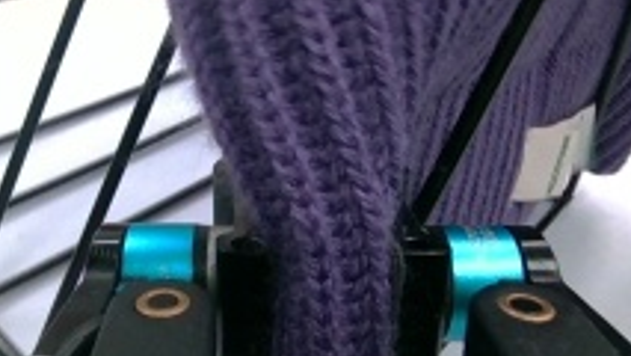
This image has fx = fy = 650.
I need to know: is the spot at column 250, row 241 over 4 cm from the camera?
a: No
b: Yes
b
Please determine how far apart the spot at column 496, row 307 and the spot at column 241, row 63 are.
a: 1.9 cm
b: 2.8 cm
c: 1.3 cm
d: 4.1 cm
d
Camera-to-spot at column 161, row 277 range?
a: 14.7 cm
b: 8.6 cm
b
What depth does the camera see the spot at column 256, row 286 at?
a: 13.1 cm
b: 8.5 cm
b
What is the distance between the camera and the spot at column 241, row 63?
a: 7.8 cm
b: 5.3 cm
a
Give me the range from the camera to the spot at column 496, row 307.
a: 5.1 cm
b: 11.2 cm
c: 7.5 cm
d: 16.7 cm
c
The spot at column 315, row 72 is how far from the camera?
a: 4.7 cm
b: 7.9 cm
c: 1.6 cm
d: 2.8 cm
b
